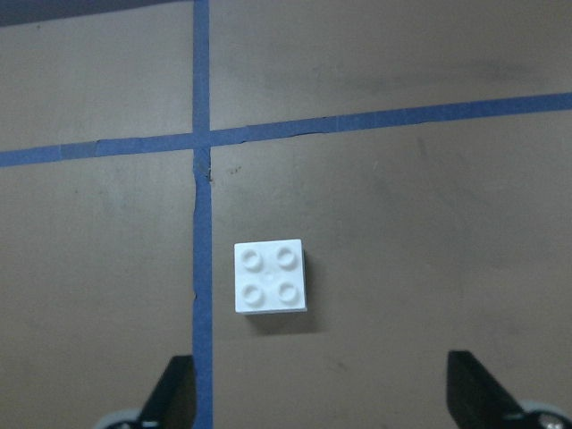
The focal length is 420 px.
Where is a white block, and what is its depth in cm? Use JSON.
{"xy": [269, 267], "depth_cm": 19.0}
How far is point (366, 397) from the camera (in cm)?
18.8
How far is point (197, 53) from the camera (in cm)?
25.2
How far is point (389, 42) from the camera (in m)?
0.24
